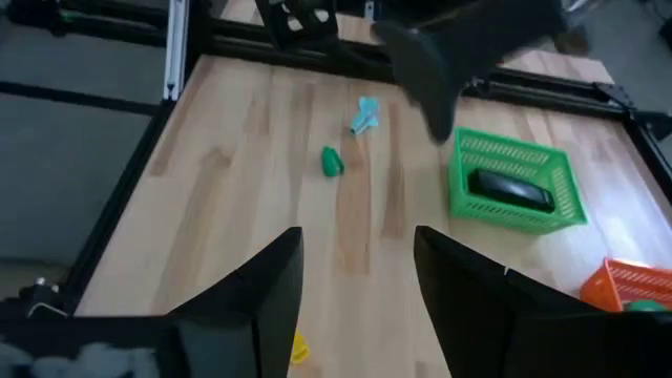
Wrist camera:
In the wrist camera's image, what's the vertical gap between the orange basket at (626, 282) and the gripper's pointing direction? 17.1 cm down
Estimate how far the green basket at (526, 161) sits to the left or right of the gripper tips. 24.9 cm right
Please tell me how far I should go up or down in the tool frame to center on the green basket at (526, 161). 7.1 cm down
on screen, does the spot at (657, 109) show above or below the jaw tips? above
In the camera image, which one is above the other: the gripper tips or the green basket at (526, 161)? the green basket at (526, 161)
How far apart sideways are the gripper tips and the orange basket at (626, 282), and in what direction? 30.9 cm right
